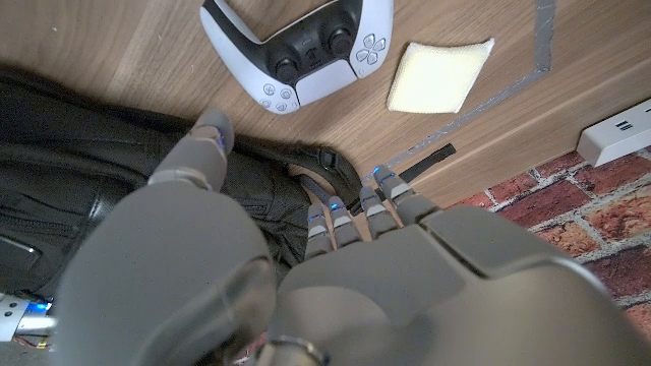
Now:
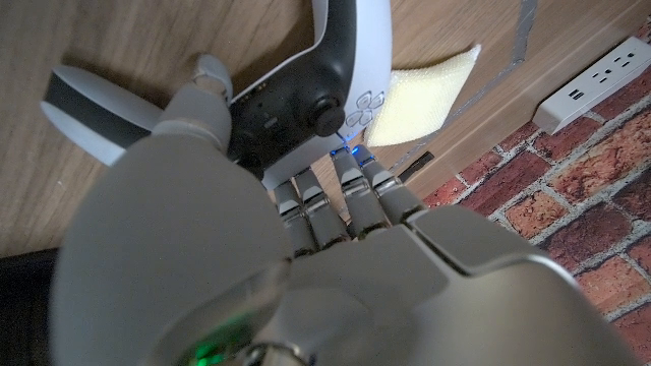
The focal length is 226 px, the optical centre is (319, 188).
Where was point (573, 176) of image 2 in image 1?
[613, 213]
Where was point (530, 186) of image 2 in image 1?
[562, 215]
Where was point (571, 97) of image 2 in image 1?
[618, 127]
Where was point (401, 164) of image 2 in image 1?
[421, 148]
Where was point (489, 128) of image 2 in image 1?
[521, 142]
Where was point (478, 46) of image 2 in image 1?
[492, 40]
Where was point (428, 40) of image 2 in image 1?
[446, 25]
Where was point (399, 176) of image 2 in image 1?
[419, 162]
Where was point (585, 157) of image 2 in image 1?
[631, 196]
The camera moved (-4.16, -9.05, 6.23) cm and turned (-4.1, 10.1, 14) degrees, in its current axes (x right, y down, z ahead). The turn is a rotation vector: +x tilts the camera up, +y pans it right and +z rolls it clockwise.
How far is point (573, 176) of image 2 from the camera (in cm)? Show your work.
In image 1: (613, 213)
Lens distortion: small
Corrected for the turn = (613, 213) rotated by (4.1, -10.1, -14) degrees = (522, 139)
Disparity in x = 522 - 573 = -51 px
Pixels from centre = 522 - 319 = 203 px
Depth = (focal length × move right - pixels from centre × move ahead) / disparity = (226 × (-4.16) - 203 × 6.23) / (-51) = (-940.16 - 1264.69) / (-51) = -2204.85 / (-51) = 43.2 cm
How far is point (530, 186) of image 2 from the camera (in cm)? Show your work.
In image 1: (562, 215)
Lens distortion: small
Corrected for the turn = (562, 215) rotated by (4.1, -10.1, -14) degrees = (488, 150)
Disparity in x = 488 - 530 = -42 px
Pixels from centre = 488 - 319 = 169 px
Depth = (focal length × move right - pixels from centre × move ahead) / disparity = (226 × (-4.16) - 169 × 6.23) / (-42) = (-940.16 - 1052.87) / (-42) = -1993.03 / (-42) = 47.5 cm
